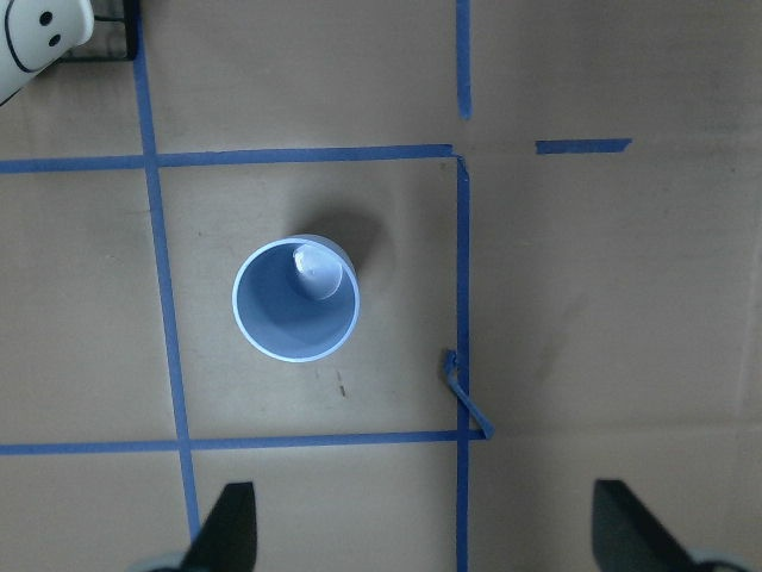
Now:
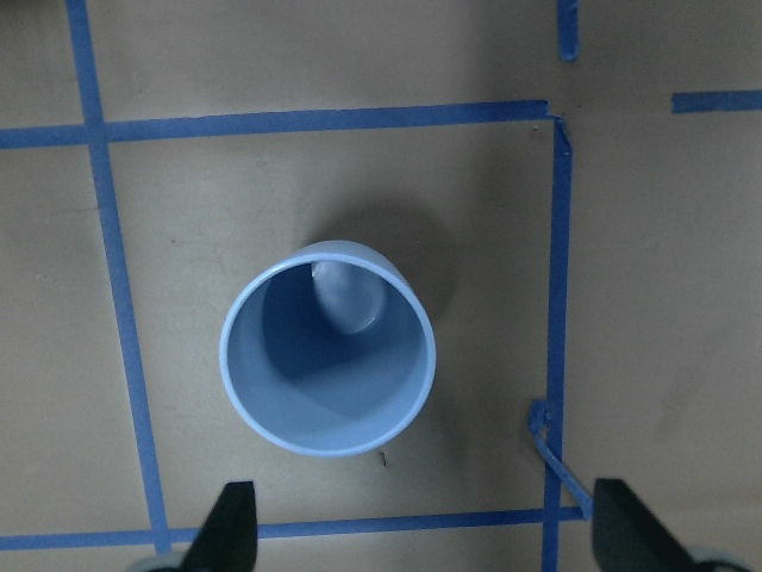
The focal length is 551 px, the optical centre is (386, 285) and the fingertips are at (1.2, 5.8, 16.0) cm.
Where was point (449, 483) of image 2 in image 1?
[390, 409]
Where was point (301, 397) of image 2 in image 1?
[284, 334]
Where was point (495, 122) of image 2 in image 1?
[417, 158]
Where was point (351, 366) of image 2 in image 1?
[317, 318]
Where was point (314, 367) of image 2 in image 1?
[294, 317]
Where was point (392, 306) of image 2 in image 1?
[343, 279]
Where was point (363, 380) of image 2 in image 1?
[323, 325]
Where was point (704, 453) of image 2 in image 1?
[571, 392]
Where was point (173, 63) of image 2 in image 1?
[203, 116]
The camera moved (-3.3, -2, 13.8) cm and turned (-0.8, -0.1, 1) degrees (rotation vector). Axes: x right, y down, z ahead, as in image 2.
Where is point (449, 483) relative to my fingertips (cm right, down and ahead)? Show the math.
Same point in image 1: (390, 409)
Lens distortion: small
Corrected for the turn = (390, 409) rotated by (0.8, 0.1, -1) degrees = (393, 401)
Parallax in y = 401 - 483 = -82 px
Pixels from centre = 401 - 285 = 116 px
Depth = (focal length × move down - pixels from centre × move ahead) / parallax = (551 × (-2) - 116 × 13.8) / (-82) = (-1102 - 1600.8) / (-82) = -2702.8 / (-82) = 33.0 cm
Right of the camera = (x - centre x) × depth / focal length = (449 - 386) × 33.0 / 551 = 3.8 cm
Down from the camera = (y - centre y) × depth / focal length = (483 - 285) × 33.0 / 551 = 11.9 cm
From the fingertips = (right, down, depth) - fingertips = (3.8, 11.9, 33.0) - (1.2, 5.8, 16.0) = (2.6, 6.1, 17.0) cm
Between the fingers? no
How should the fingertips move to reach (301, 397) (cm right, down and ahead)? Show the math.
Same point in image 1: (284, 334)
Lens distortion: small
Corrected for the turn = (284, 334) rotated by (0.8, 0.1, -1) degrees = (286, 328)
Parallax in y = 328 - 397 = -69 px
Pixels from centre = 328 - 285 = 43 px
Depth = (focal length × move down - pixels from centre × move ahead) / parallax = (551 × (-2) - 43 × 13.8) / (-69) = (-1102 - 593.4) / (-69) = -1695.4 / (-69) = 24.6 cm
Right of the camera = (x - centre x) × depth / focal length = (301 - 386) × 24.6 / 551 = -3.8 cm
Down from the camera = (y - centre y) × depth / focal length = (397 - 285) × 24.6 / 551 = 5.0 cm
From the fingertips = (right, down, depth) - fingertips = (-3.8, 5.0, 24.6) - (1.2, 5.8, 16.0) = (-5.0, -0.8, 8.6) cm
Between the fingers? no
